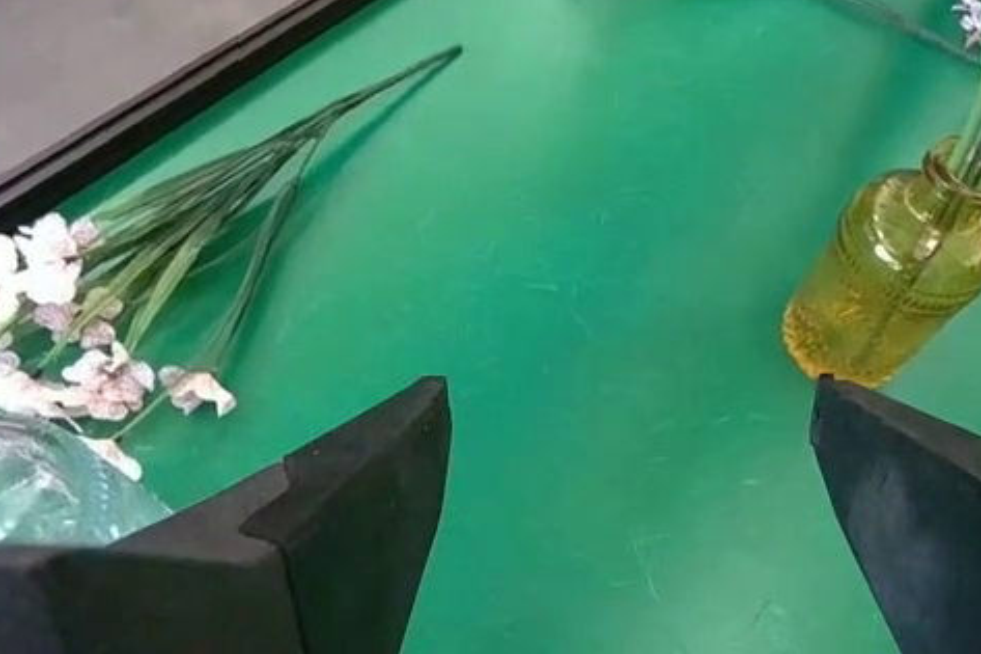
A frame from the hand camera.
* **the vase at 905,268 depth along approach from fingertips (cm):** 15.1
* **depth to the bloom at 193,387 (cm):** 28.7
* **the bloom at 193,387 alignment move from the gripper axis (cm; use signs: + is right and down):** -17.5, 8.2
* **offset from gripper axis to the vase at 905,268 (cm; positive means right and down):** 11.7, 2.6
